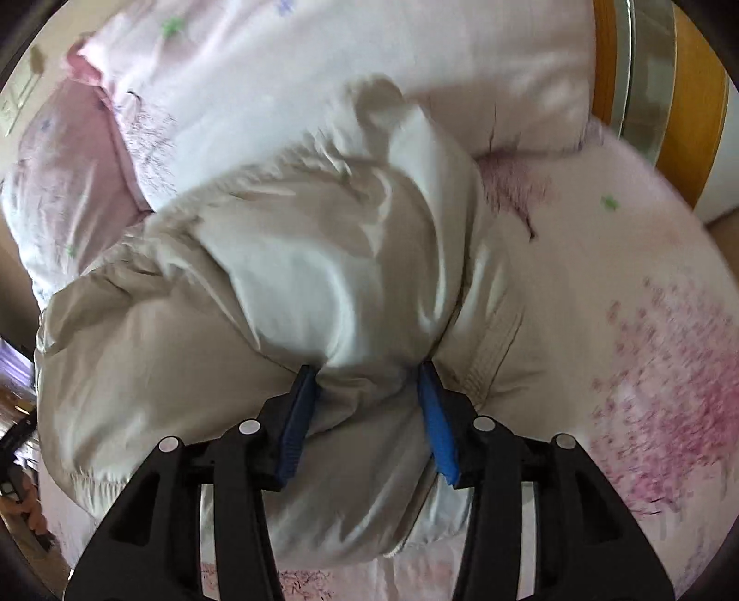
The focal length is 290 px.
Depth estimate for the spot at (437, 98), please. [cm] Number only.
19.4
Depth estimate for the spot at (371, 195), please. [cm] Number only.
12.1
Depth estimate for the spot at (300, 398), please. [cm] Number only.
9.1
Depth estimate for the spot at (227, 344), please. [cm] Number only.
11.1
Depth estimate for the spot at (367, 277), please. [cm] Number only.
10.5
